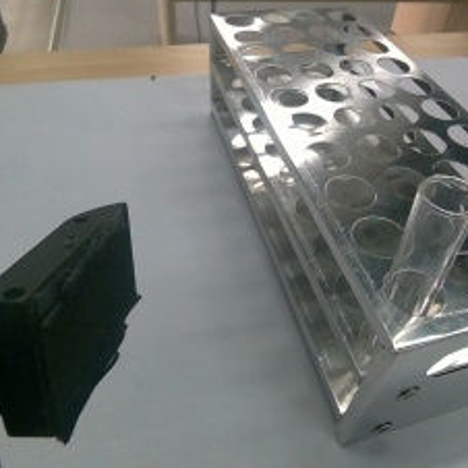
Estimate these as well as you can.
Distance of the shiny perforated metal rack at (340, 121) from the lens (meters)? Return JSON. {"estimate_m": 0.203}
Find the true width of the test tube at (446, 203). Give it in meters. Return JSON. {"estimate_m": 0.013}
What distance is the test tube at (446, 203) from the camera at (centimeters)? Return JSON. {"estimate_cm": 12.0}
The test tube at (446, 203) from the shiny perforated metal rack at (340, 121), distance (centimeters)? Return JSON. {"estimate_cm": 9.3}
